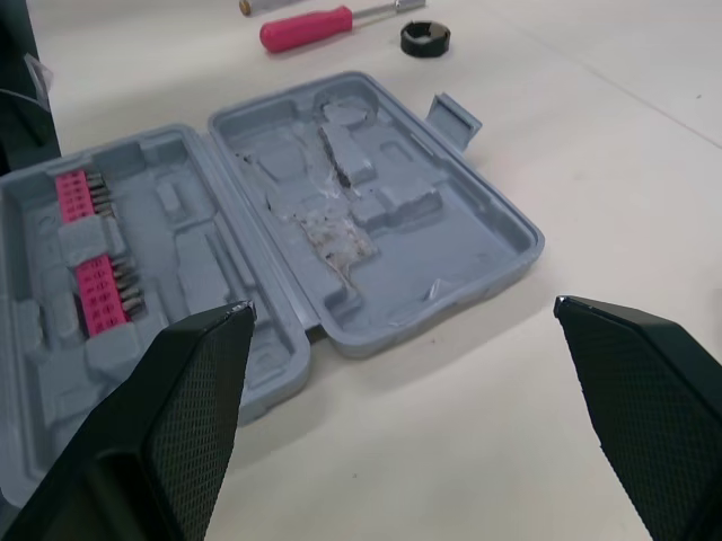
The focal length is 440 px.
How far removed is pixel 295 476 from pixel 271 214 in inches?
5.38

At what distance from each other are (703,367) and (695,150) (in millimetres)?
317

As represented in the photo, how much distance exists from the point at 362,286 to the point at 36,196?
20.8 cm

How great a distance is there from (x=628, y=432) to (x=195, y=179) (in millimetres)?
267

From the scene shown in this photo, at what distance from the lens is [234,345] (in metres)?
0.089

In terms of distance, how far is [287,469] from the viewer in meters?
0.183

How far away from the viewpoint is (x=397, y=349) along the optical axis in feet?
0.714

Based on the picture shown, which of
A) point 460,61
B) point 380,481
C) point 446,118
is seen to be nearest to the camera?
point 380,481

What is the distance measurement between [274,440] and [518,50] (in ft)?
1.252

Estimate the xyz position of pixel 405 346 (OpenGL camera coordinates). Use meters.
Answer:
(0.021, -0.035, -0.219)

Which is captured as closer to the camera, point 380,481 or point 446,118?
point 380,481

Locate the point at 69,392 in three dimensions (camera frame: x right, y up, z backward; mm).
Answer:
(-130, -52, -194)

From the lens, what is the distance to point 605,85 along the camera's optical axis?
0.356 metres

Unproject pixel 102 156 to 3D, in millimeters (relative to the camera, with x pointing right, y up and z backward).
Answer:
(-161, 73, -271)

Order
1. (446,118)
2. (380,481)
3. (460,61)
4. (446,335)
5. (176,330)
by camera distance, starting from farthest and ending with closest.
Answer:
(460,61), (446,118), (446,335), (380,481), (176,330)

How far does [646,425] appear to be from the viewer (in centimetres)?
7.1

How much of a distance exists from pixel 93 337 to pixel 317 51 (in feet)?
1.035

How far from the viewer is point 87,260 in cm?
22.3

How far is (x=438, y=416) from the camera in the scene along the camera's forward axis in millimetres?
198

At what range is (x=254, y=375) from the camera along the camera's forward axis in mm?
204

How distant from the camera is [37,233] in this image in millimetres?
259

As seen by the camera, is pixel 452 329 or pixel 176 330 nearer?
pixel 176 330

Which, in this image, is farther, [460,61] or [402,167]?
[460,61]
